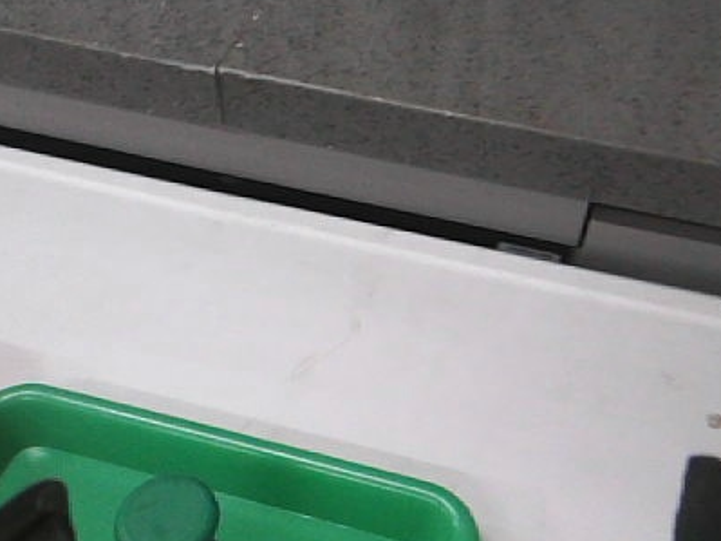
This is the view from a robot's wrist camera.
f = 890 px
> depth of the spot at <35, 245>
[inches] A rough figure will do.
about 22 inches
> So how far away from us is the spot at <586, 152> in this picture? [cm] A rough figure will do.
about 48 centimetres
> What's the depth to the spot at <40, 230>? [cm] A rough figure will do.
about 56 centimetres
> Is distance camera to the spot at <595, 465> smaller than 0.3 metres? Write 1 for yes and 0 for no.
0
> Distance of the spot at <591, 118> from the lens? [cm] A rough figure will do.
about 49 centimetres
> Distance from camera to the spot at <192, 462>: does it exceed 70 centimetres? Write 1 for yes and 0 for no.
0
